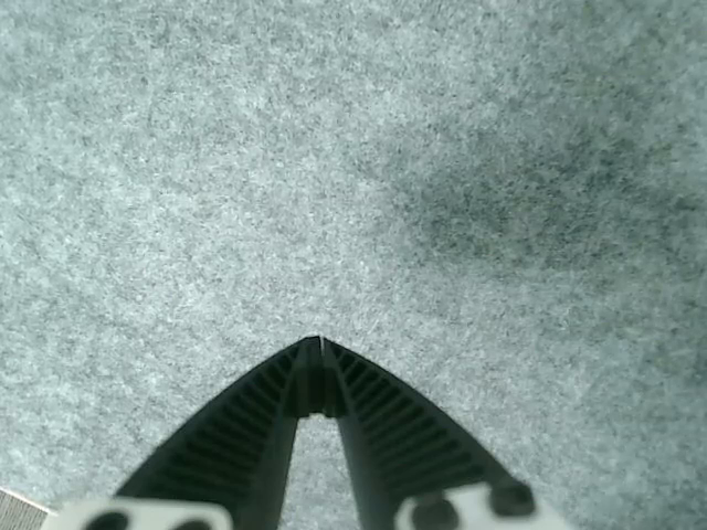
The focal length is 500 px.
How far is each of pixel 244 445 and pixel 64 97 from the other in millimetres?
145

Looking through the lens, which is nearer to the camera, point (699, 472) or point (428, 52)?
point (428, 52)

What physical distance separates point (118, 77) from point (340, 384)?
13.3 cm

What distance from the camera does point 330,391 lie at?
0.119 metres

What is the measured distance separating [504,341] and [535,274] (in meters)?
0.028

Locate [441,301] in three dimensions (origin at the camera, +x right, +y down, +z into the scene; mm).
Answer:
(33, 13, 185)

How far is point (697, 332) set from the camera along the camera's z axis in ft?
0.606

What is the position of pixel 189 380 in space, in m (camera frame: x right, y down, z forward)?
(-0.065, 0.046, 0.199)

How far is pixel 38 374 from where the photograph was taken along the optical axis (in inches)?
7.92

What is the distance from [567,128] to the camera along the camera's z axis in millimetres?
167

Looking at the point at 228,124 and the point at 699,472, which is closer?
the point at 228,124

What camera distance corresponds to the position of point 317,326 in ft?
0.624

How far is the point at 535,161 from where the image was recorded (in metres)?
0.170

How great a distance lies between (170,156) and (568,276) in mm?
148

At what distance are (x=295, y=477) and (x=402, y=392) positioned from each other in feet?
0.404

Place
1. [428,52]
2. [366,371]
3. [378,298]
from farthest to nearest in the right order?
1. [378,298]
2. [428,52]
3. [366,371]

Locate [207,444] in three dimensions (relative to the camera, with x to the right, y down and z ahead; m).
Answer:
(-0.026, 0.032, 0.091)

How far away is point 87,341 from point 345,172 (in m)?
0.121

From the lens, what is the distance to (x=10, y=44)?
6.65 inches

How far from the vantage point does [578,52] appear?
0.527 feet

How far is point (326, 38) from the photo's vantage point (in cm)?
16.4

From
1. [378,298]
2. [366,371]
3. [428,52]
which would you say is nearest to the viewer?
[366,371]

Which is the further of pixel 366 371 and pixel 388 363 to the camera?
pixel 388 363
